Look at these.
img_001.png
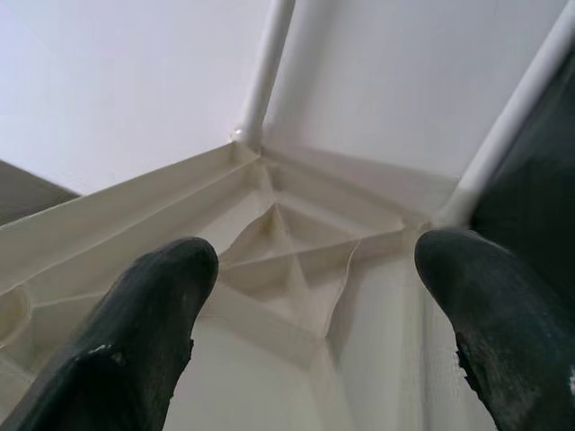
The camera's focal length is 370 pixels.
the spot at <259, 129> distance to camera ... 56.7 centimeters
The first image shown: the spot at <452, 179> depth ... 52.3 centimeters
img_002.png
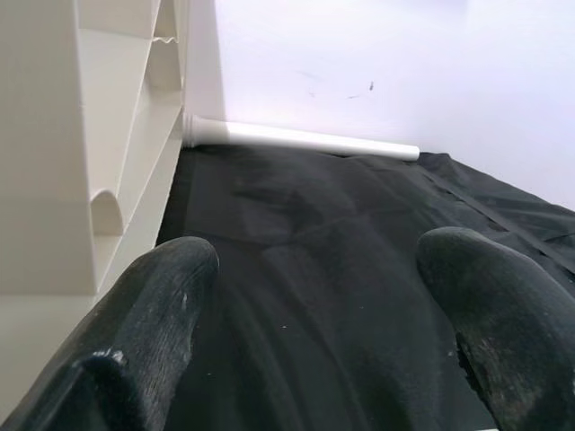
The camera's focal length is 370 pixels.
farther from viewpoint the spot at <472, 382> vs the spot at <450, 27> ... The spot at <450, 27>
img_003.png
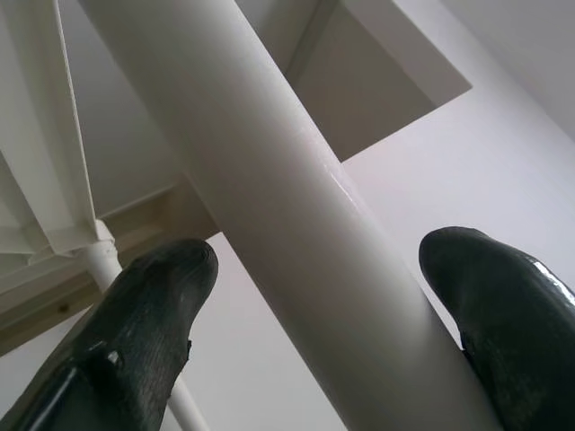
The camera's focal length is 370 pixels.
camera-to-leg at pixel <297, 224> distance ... 7.7 centimeters
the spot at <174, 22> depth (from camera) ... 8.2 centimeters
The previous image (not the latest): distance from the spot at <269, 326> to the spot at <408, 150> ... 49.1 centimeters
